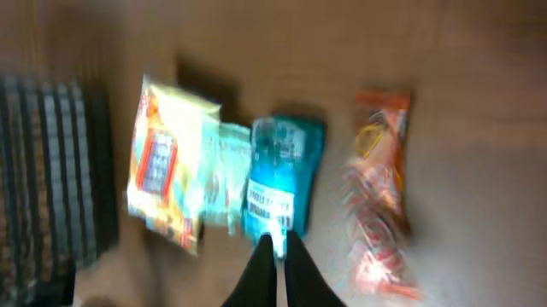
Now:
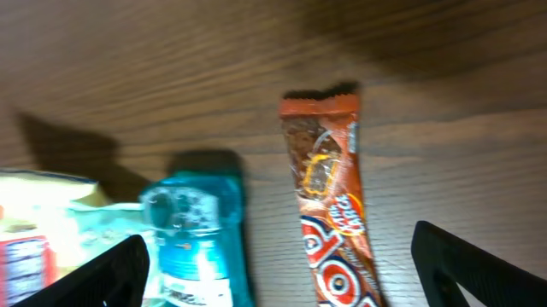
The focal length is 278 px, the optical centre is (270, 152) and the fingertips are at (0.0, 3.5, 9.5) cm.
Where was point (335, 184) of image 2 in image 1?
[379, 150]
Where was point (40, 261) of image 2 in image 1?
[170, 151]
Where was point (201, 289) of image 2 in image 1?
[273, 195]
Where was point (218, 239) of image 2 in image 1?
[298, 163]
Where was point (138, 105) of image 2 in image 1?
[264, 60]
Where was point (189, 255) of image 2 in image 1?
[273, 169]
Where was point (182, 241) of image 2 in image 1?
[272, 159]
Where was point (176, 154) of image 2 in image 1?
[280, 101]
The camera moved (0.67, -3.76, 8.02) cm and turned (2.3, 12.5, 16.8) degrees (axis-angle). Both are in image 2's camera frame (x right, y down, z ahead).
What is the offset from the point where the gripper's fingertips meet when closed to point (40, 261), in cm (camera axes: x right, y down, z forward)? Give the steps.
Match in image 1: (170, 151)
Lens distortion: small
With the camera's turn undone = (170, 151) rotated by (-2.3, -12.5, -16.8) degrees = (101, 204)
Parallax in x = 101 - 40 = 61 px
Pixels from centre = 101 - 270 = -169 px
Depth = (focal length × move right - pixels from centre × move ahead) / parallax = (278 × 0.67 - (-169) × 8.02) / 61 = (186.26 - (-1355.38)) / 61 = 1541.64 / 61 = 25.3 cm
Right of the camera ≈ -21.2 cm
Down from the camera ≈ 10.1 cm
Offset = (right, down, depth) - fingertips = (-21.2, 10.1, 25.3) - (0.0, 3.5, 9.5) = (-21.2, 6.6, 15.8) cm
Between the fingers? no
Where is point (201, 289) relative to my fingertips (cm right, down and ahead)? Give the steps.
Match in image 1: (273, 195)
Lens distortion: small
With the camera's turn undone = (273, 195) rotated by (-2.3, -12.5, -16.8) degrees = (227, 213)
Parallax in y = 213 - 289 = -76 px
Pixels from centre = 213 - 152 = 61 px
Depth = (focal length × move down - pixels from centre × move ahead) / parallax = (278 × (-3.76) - 61 × 8.02) / (-76) = (-1045.28 - 489.22) / (-76) = -1534.5 / (-76) = 20.2 cm
Right of the camera = (x - centre x) × depth / focal length = (201 - 270) × 20.2 / 278 = -5.0 cm
Down from the camera = (y - centre y) × depth / focal length = (289 - 152) × 20.2 / 278 = 10.0 cm
Offset = (right, down, depth) - fingertips = (-5.0, 10.0, 20.2) - (0.0, 3.5, 9.5) = (-5.0, 6.5, 10.7) cm
Between the fingers? no
